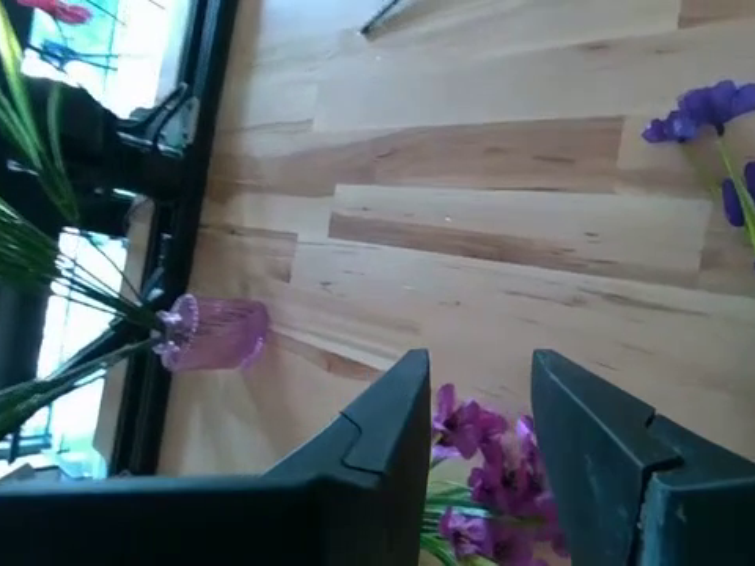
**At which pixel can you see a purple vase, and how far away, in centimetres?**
(x=216, y=332), 42.4 centimetres

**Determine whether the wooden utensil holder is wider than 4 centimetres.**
I can't answer that: there isn't a wooden utensil holder in the photo.

